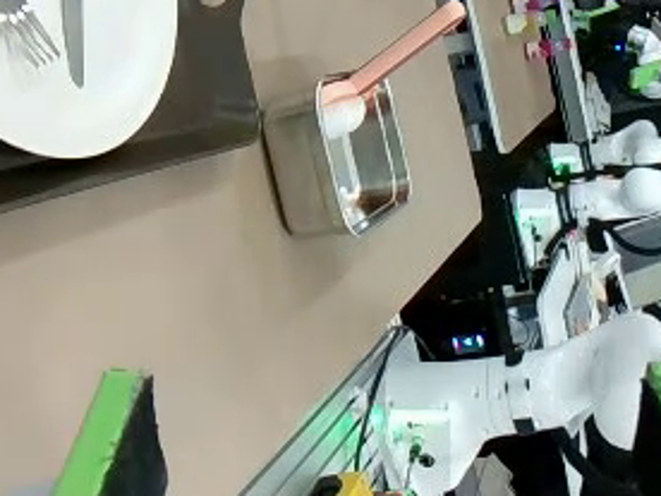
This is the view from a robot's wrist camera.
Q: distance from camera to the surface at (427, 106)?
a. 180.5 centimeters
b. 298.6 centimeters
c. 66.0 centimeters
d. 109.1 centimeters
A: d
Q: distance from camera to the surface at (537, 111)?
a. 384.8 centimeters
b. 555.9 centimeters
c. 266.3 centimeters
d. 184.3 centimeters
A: c
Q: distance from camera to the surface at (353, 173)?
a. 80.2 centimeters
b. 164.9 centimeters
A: a
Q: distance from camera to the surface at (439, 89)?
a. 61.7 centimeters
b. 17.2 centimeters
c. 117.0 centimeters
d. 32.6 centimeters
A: c
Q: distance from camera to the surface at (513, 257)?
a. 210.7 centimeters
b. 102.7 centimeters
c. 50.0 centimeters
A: a
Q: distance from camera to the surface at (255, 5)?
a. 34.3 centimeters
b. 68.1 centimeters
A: b
